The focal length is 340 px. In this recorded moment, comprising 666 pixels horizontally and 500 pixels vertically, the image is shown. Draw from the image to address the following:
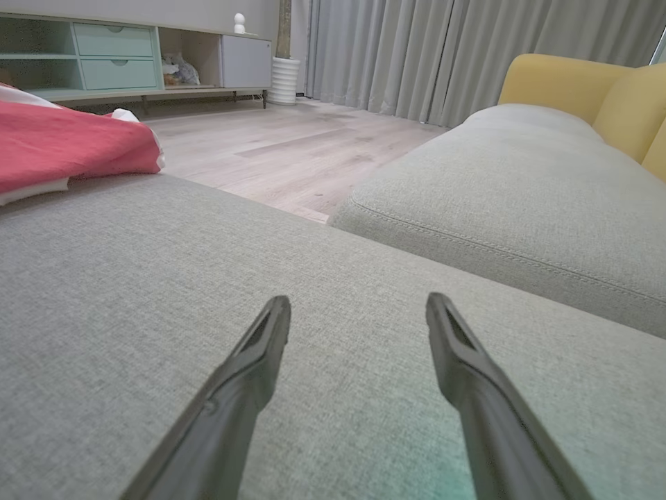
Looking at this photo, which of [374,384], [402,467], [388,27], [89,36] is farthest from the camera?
[388,27]

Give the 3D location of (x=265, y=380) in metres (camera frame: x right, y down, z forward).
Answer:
(-0.016, 0.031, 0.081)

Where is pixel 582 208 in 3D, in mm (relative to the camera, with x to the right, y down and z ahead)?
(304, -51, 402)

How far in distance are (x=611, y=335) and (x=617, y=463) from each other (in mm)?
97

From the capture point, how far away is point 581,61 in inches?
83.28

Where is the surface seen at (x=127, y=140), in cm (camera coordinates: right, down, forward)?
(-16.7, -8.9, 29.3)

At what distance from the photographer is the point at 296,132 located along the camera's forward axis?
226.2 centimetres

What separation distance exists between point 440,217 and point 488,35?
3.262 metres

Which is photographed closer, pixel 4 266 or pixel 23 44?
pixel 4 266

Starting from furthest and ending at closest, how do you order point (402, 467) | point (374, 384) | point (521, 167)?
1. point (521, 167)
2. point (374, 384)
3. point (402, 467)

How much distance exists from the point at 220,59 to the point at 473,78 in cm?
209.1

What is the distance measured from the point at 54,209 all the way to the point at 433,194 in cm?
35.9

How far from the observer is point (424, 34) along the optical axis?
310.1 centimetres

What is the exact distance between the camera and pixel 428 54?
10.318 feet

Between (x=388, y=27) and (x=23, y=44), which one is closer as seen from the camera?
(x=23, y=44)

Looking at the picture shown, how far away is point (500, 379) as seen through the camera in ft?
0.225

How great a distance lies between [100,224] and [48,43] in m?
2.201

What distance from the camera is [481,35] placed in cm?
290.8

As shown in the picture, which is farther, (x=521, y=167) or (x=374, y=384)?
(x=521, y=167)

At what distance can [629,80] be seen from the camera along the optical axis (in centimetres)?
157.4

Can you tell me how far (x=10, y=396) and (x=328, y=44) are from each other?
399.3 cm

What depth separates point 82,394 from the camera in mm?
106

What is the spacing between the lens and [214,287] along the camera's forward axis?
165 millimetres
